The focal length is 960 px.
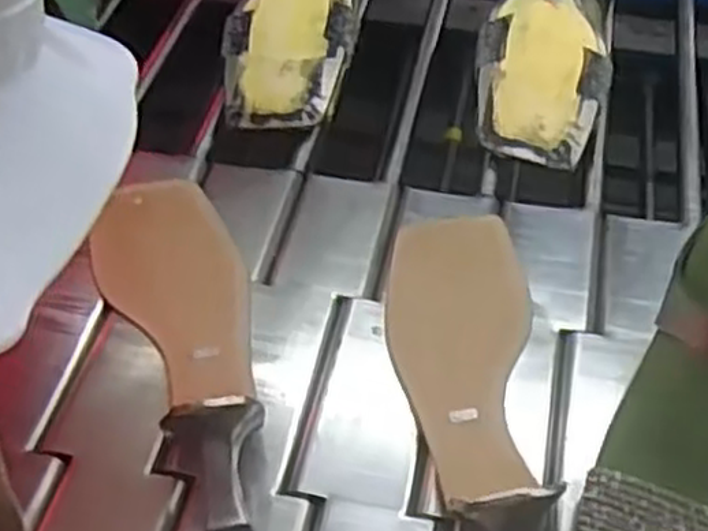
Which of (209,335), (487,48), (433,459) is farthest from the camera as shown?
(487,48)

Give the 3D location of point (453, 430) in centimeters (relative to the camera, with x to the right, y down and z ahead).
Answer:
(4.9, 8.2, 47.5)

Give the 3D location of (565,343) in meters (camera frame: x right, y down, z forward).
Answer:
(0.117, 0.043, 0.529)

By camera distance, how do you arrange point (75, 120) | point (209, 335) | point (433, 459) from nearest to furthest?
point (75, 120) → point (433, 459) → point (209, 335)

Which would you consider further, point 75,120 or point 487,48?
point 487,48

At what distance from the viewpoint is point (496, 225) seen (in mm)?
570

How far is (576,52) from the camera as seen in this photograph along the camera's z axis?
61.6 cm

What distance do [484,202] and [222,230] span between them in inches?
6.41

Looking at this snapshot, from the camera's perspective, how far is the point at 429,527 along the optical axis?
45.8cm

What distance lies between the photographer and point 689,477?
43.6 cm

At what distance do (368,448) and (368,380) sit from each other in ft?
0.134

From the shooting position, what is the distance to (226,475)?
0.442 metres

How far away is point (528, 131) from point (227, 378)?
0.251 meters

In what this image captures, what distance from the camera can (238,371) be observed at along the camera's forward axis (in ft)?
1.678

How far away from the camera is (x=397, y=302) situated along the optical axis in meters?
0.541

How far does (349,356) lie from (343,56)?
0.221 m

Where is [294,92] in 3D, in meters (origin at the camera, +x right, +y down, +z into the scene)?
(-0.039, -0.115, 0.633)

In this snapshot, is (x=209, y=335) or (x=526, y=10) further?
(x=526, y=10)

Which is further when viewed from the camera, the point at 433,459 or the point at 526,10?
the point at 526,10

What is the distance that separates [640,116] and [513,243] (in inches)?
17.77

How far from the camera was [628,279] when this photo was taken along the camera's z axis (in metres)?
0.559

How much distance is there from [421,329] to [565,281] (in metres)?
0.093

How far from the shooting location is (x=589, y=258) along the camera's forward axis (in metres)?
0.565
